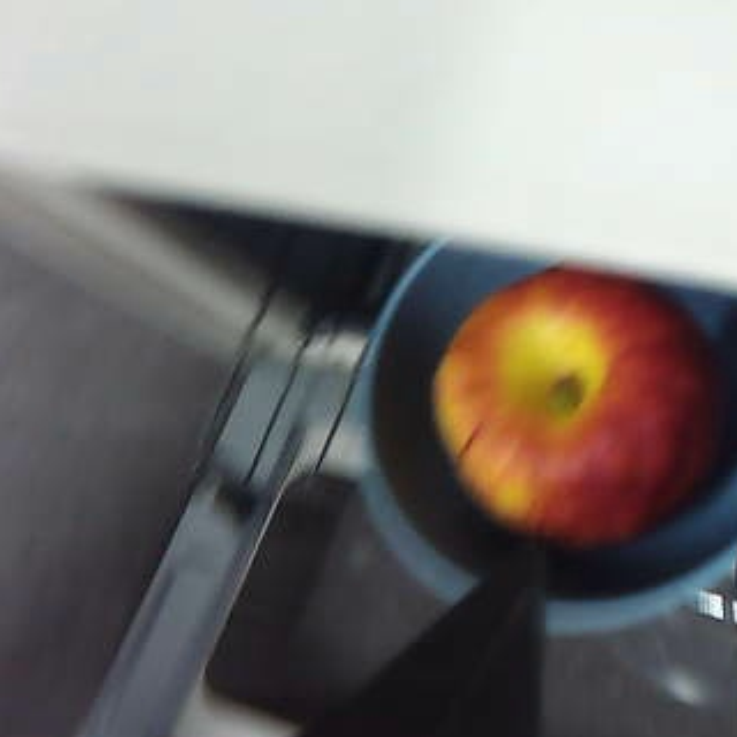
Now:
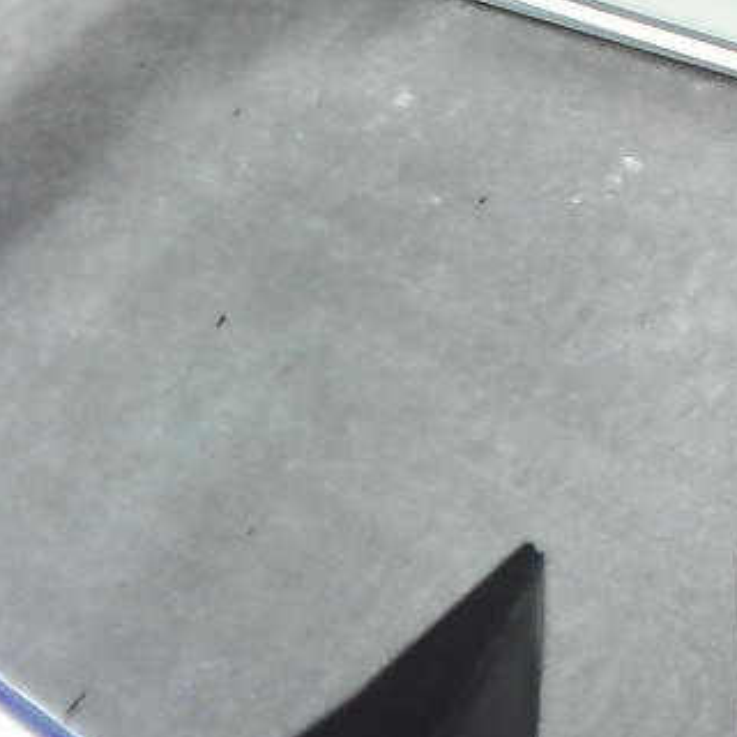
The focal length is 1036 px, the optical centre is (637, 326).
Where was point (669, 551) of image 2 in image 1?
out of view
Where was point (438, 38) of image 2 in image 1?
hidden
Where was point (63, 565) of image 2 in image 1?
out of view
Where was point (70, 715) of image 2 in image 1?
out of view
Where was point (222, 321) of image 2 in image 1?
out of view
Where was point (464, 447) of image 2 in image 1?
out of view
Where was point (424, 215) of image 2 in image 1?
out of view
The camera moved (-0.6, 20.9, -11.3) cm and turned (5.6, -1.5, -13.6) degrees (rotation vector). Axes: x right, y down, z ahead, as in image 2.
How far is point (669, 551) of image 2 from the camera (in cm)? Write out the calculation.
Match in image 1: out of view, so can't triangulate
Estimated depth ≈ 36.4 cm
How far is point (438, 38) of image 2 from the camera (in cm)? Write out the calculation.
Match in image 1: hidden, so can't triangulate
Estimated depth ≈ 52.0 cm
